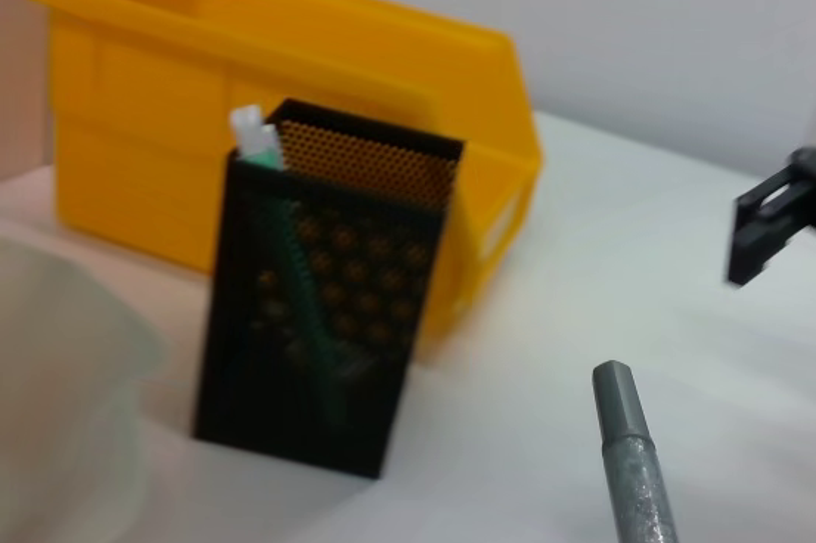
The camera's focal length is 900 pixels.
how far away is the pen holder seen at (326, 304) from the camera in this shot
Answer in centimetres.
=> 30.0
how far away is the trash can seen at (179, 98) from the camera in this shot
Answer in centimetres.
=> 38.7
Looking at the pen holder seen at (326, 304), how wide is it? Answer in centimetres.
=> 6.9
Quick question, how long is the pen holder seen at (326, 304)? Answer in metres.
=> 0.130
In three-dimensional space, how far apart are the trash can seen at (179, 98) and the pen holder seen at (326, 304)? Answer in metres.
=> 0.143
